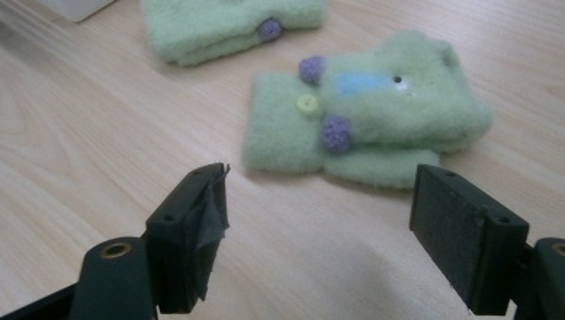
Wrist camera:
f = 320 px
Input: What's the camera's distance to the surface at [202, 157] (cm)? No need to be exact. Number only.
Output: 16
Input: Compute the depth of the surface at [82, 223] in camera coordinates. Use cm. No need to be exact. Number only.
Output: 15
Input: Find which of the surface at [481, 93] and the surface at [227, 268] lies farther from the camera.
Output: surface at [481, 93]
Input: The surface at [360, 160] — depth (cm)? No need to be exact. Number only.
Output: 14
Input: I need to know if the surface at [394, 140] is closer than 28 cm to the camera. Return a boolean.
Output: true
Input: What's the distance to the surface at [169, 188] from the camera position (cm)? No need to be exact. Number only.
Output: 15
Input: How much is the distance from the surface at [82, 223] to the surface at [227, 268] (cm)? No need to be exact. Number only.
Output: 7
Input: dist the surface at [202, 157] to the surface at [394, 140] (cm)? No need to be exact. Number only.
Output: 9
